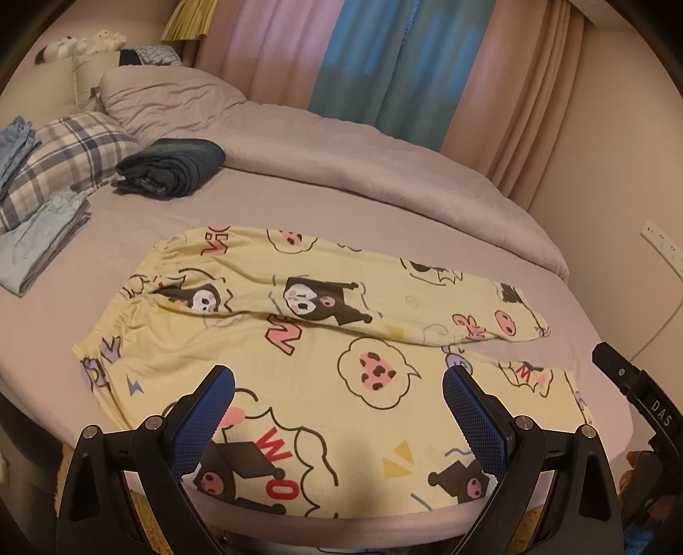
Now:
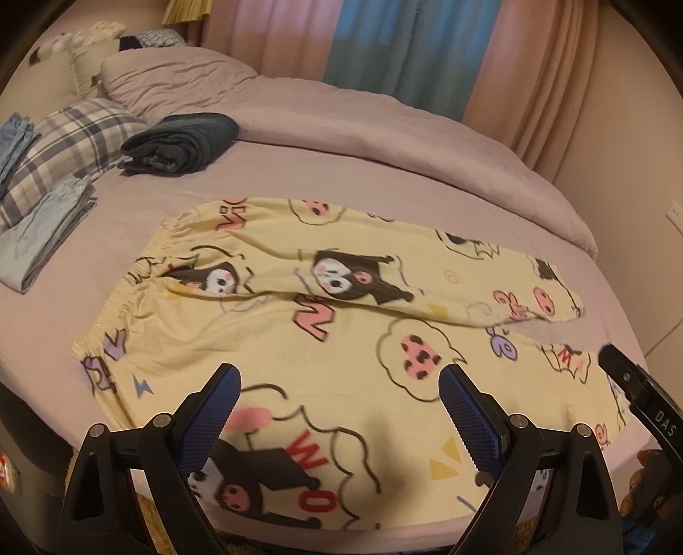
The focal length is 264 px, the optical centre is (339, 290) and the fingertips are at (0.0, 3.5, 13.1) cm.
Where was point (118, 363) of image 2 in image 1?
[113, 365]
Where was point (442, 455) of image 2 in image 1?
[394, 456]
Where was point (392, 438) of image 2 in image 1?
[350, 439]
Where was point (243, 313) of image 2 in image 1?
[223, 329]
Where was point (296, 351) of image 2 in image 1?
[267, 363]
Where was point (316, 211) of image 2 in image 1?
[291, 241]
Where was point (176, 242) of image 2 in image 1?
[166, 263]
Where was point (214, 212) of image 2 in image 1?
[200, 238]
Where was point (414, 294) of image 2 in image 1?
[372, 317]
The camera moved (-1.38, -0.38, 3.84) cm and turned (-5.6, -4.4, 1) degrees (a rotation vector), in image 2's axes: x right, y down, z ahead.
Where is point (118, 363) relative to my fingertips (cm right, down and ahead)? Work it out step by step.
In image 1: (113, 365)
Lens distortion: too large to triangulate
Depth ≈ 15.0 cm
Right of the camera ≈ -17.7 cm
Down from the camera ≈ 5.8 cm
From the fingertips = (right, down, depth) - fingertips = (-17.7, 5.8, 15.0) - (0.0, 3.5, 13.1) = (-17.7, 2.3, 1.9) cm
If I closed now, would that point be between the fingertips? no
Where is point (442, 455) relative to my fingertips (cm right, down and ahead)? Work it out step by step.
In image 1: (394, 456)
Lens distortion: too large to triangulate
Depth ≈ 16.6 cm
Right of the camera ≈ 8.0 cm
Down from the camera ≈ 12.9 cm
From the fingertips = (right, down, depth) - fingertips = (8.0, 12.9, 16.6) - (0.0, 3.5, 13.1) = (8.0, 9.4, 3.5) cm
If I closed now, would that point be between the fingertips? no
